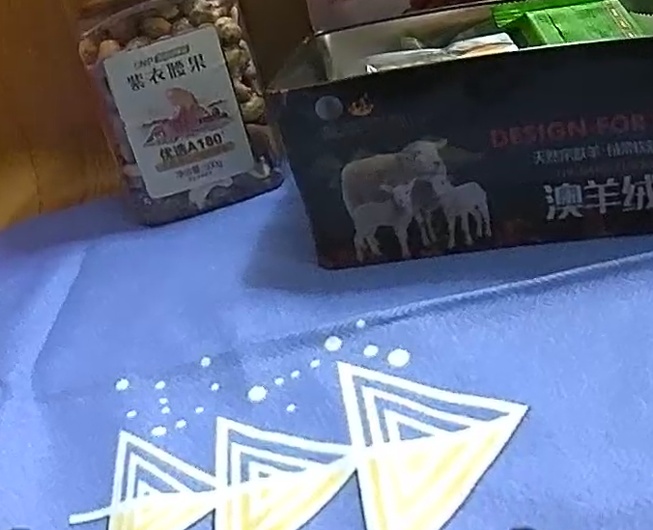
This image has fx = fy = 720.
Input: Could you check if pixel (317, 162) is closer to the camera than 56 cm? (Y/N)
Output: Y
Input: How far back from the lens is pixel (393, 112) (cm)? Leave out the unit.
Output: 27.6
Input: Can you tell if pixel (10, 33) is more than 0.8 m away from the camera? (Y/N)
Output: N
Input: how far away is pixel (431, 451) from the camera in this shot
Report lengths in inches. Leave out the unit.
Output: 8.1
